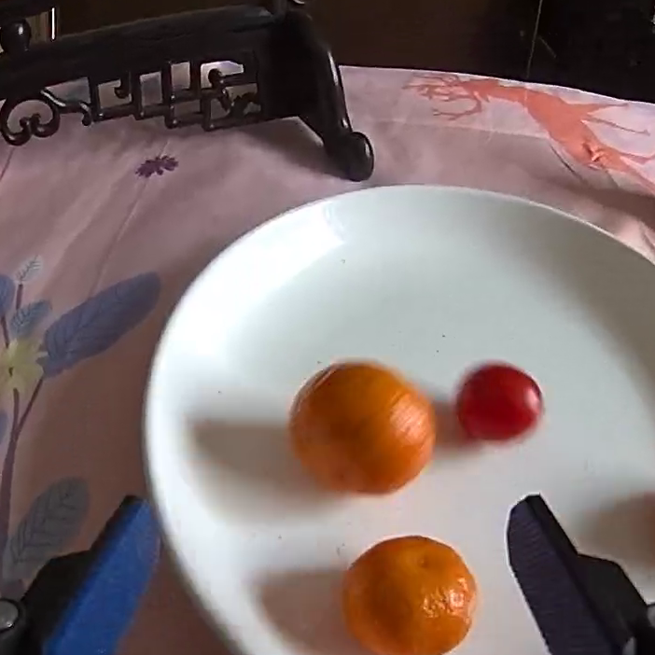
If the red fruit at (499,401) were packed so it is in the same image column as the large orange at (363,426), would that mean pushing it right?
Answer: no
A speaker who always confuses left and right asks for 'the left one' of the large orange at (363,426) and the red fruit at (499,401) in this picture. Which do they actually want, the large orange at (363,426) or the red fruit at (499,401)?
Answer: the red fruit
